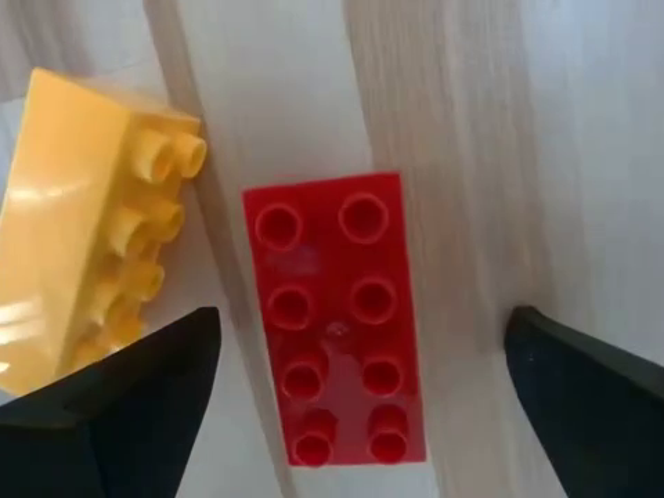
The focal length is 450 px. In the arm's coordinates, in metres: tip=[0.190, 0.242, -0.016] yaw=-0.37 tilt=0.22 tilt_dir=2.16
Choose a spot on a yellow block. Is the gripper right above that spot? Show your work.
Yellow block: at (83, 228)
Spot straight below the gripper: (368, 327)
Offset right in the picture ≈ -0.046 m
Offset up in the picture ≈ 0.029 m
Picture right, in the arm's axes = (cos(yaw), sin(yaw)) = (cos(-0.37), sin(-0.37)) = (0.932, -0.362)
Picture up, in the arm's axes = (-sin(yaw), cos(yaw)) = (0.362, 0.932)
Move = offset right * picture right + offset up * picture up = -0.046 * (0.932, -0.362) + 0.029 * (0.362, 0.932) = (-0.032, 0.044) m
Target = tip + move = (0.190, 0.242) + (-0.032, 0.044) = (0.158, 0.286) m
Distance to move = sqrt((-0.032)^2 + 0.044^2) = 0.054 m
Lined up (within 0.02 m)? 0.054 >= 0.02, so no
